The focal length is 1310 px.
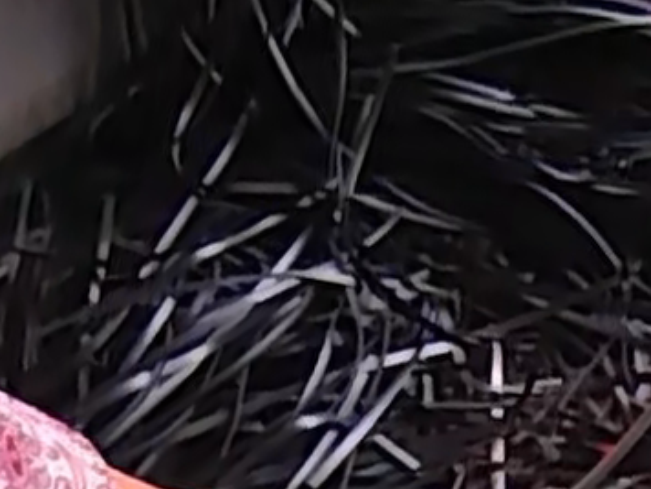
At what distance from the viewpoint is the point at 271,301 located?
1.08 metres

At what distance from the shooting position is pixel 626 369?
3.502ft

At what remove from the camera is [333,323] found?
3.563 ft

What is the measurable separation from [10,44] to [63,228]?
0.691 ft

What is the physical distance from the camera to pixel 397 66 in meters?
1.29

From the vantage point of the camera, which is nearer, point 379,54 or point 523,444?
point 523,444

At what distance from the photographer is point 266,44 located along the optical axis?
1.28 m

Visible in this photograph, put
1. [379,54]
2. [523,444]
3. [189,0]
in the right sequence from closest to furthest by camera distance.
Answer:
[523,444] → [379,54] → [189,0]

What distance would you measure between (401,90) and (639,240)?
0.27 meters

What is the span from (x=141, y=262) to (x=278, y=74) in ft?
0.80

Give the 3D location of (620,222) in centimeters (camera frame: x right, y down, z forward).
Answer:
(26.3, -1.9, 115.5)

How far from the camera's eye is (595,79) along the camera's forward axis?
1.23 metres

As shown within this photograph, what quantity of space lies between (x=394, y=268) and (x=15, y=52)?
0.48 metres

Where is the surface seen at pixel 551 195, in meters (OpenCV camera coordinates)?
(0.201, -0.044, 1.159)

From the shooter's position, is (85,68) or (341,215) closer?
(341,215)

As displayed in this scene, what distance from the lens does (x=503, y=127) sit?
1.23 m

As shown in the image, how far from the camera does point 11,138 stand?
1382mm

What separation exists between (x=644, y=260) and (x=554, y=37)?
253mm

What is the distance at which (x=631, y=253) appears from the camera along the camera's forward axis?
1158mm

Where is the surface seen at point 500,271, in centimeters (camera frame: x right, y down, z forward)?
(15.4, 2.4, 115.3)

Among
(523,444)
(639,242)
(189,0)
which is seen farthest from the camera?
(189,0)

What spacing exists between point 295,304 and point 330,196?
0.481 feet

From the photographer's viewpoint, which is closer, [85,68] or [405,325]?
[405,325]
